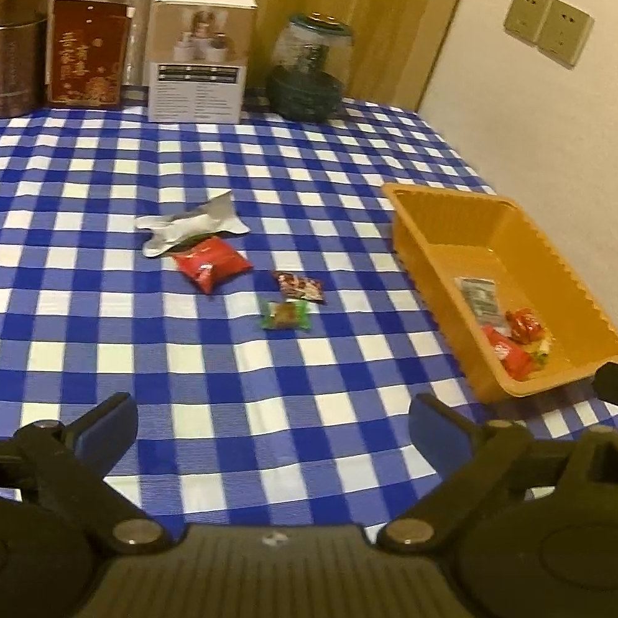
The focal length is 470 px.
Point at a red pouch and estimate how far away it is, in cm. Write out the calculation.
Pixel: (211, 261)
Opposite edges: (200, 243), (223, 280)
Apparent size = √((223 - 200)² + (280 - 243)²) = 44 px
Physical size ≈ 4.0 cm
Distance = focal length × physical size / apparent size = 470 × 4.0 / 44 = 42.7 cm
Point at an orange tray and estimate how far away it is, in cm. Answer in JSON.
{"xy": [446, 233], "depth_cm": 53.1}
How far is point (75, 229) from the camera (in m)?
0.428
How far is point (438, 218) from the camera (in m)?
0.516
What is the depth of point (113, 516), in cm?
6.2
